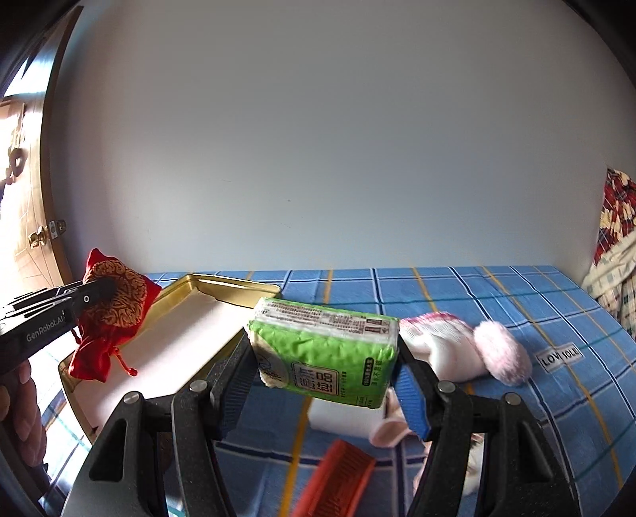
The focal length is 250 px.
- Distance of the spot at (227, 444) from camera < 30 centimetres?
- Yes.
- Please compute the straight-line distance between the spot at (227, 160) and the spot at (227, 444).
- About 44.2 centimetres.
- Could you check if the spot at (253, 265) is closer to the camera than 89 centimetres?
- Yes.
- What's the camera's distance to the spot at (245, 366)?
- About 9.0 centimetres.
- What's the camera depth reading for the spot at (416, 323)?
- About 23.9 centimetres.
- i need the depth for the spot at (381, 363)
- About 8.6 centimetres.
